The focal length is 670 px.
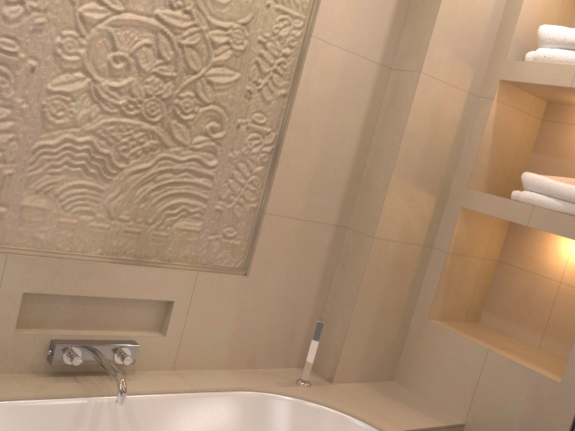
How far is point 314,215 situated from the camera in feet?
8.41

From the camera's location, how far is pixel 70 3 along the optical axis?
185 centimetres

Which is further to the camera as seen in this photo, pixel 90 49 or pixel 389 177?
pixel 389 177

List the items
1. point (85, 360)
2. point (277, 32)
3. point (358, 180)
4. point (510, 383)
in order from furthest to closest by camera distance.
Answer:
point (358, 180)
point (510, 383)
point (277, 32)
point (85, 360)

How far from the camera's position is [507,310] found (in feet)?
9.60

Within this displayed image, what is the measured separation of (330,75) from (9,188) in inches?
46.1

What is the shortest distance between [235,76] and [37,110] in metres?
0.66

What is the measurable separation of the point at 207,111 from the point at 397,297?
44.3 inches

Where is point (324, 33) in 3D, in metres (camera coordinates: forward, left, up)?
(2.38, -0.13, 0.64)

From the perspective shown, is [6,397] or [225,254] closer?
[6,397]

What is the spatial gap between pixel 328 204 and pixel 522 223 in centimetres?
73

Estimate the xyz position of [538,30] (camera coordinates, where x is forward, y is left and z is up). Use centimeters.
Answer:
(264, -98, 72)

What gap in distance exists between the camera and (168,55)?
2068 millimetres

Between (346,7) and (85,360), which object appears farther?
(346,7)

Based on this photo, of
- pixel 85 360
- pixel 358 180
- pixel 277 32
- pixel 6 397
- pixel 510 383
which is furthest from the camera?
pixel 358 180

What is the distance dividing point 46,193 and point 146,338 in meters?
0.60

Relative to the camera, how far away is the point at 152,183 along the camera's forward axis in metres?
2.14

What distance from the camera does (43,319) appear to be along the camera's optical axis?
2.04 meters

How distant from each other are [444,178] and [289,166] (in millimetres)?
706

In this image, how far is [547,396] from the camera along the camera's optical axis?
235cm

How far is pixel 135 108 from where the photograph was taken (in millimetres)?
2047

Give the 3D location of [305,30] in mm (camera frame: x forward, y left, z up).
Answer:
(2351, -63, 641)

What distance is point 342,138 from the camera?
255 centimetres
